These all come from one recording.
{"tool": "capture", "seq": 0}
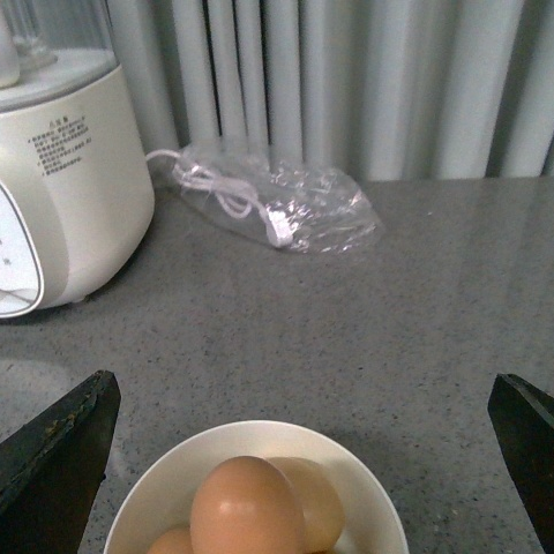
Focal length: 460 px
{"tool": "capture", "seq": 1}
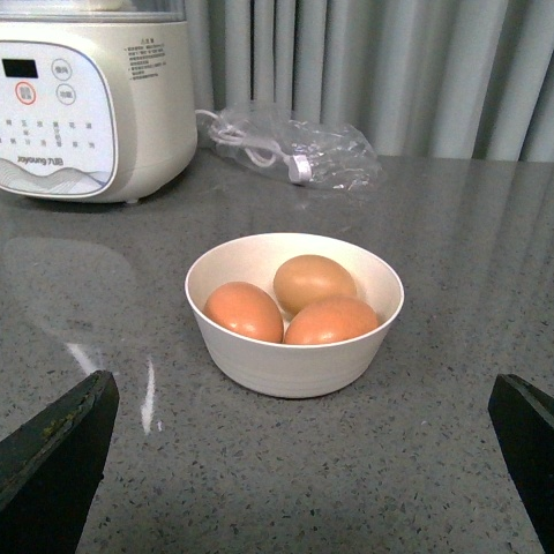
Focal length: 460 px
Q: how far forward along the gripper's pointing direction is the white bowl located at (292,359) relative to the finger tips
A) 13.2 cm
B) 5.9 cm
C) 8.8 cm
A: C) 8.8 cm
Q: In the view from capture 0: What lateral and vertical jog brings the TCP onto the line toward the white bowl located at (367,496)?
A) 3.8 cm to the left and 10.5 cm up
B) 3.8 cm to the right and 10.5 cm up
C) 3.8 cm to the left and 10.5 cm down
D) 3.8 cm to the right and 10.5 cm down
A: D) 3.8 cm to the right and 10.5 cm down
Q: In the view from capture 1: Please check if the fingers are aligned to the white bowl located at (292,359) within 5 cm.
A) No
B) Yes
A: A) No
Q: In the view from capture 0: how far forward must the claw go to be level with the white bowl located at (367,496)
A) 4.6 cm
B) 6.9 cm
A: A) 4.6 cm
